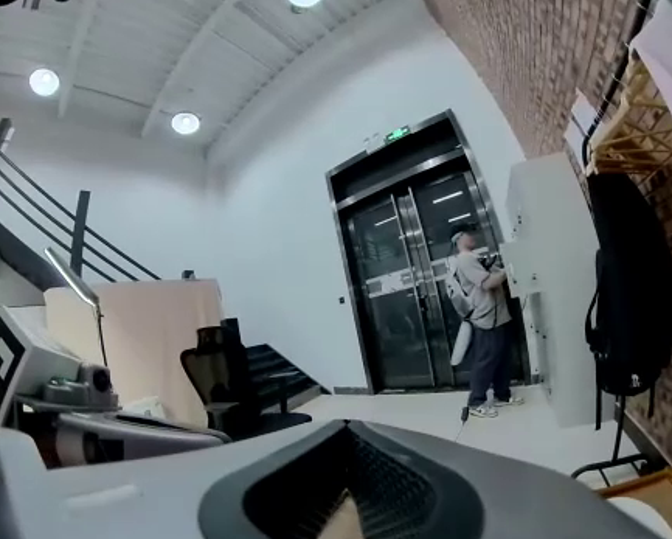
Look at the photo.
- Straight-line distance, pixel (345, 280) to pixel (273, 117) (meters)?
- around 3.550 meters
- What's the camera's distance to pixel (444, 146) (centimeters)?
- around 263.3 centimeters
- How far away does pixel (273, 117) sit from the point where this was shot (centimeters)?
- around 423.4 centimeters
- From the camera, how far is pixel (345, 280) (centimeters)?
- around 318.5 centimeters
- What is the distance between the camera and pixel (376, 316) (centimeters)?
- around 305.1 centimeters
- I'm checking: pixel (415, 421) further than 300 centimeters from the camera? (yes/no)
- no
